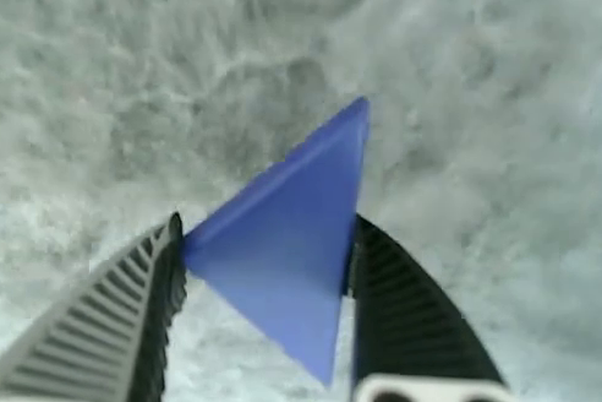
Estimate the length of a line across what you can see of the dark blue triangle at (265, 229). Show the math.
Actual span ≈ 3.1 cm
Opposite edges: (206, 220), (351, 242)
Span in pixels = sqrt((351 - 206)^2 + (242 - 220)^2) = 147 px
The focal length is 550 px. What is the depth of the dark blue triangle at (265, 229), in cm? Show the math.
Distance from the camera = focal length * actual span / span in pixels = 550 * 3.1 / 147 = 11.6 cm
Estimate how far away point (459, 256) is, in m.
0.156
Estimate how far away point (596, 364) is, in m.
0.177
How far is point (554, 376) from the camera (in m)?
0.179
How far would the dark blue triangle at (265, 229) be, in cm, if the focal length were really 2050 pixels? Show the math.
Distance from the camera = focal length * actual span / span in pixels = 2050 * 3.1 / 147 = 43.2 cm
